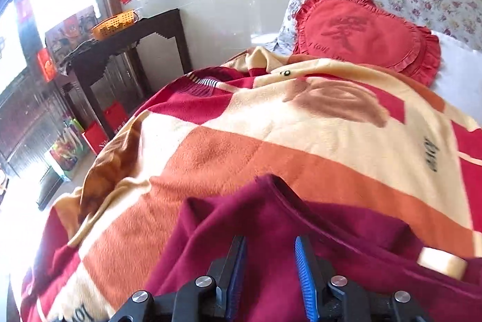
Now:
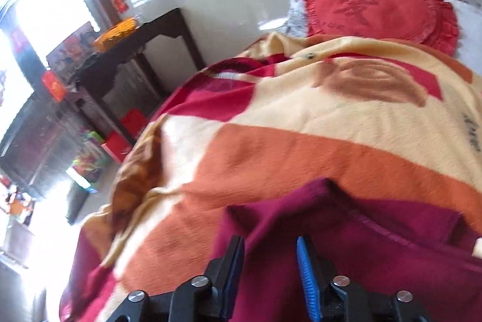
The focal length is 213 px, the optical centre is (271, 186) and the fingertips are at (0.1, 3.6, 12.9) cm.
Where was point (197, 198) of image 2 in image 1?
[164, 190]
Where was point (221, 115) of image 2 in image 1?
[196, 117]
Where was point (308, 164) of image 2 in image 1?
[265, 168]
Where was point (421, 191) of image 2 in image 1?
[367, 200]
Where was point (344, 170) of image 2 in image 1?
[297, 176]
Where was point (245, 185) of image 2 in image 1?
[207, 182]
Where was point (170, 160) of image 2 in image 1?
[144, 153]
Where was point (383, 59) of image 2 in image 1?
[354, 82]
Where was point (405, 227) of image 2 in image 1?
[349, 232]
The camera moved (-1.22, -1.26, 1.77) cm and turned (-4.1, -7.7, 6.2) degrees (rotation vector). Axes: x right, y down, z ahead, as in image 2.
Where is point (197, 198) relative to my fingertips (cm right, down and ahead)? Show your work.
Same point in image 1: (164, 190)
Lens distortion: too large to triangulate
Estimated depth ≈ 20.6 cm
Right of the camera ≈ -7.4 cm
Down from the camera ≈ 1.2 cm
From the fingertips = (right, down, depth) − fingertips = (-7.4, 1.2, 20.6) − (0.1, 3.6, 12.9) = (-7.5, -2.4, 7.7) cm
Would closing now pinch that exact spot? no
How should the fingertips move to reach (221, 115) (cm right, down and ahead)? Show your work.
Same point in image 1: (196, 117)
Lens distortion: small
Corrected for the turn = (196, 117) rotated by (4.1, 7.7, -6.2) degrees = (218, 110)
Shift in y = 110 − 115 = -5 px, too small to triangulate
Estimated depth ≈ 25.9 cm
Right of the camera ≈ -6.5 cm
Down from the camera ≈ -9.1 cm
From the fingertips = (right, down, depth) − fingertips = (-6.5, -9.1, 25.9) − (0.1, 3.6, 12.9) = (-6.6, -12.7, 13.0) cm
Would closing now pinch that exact spot? no
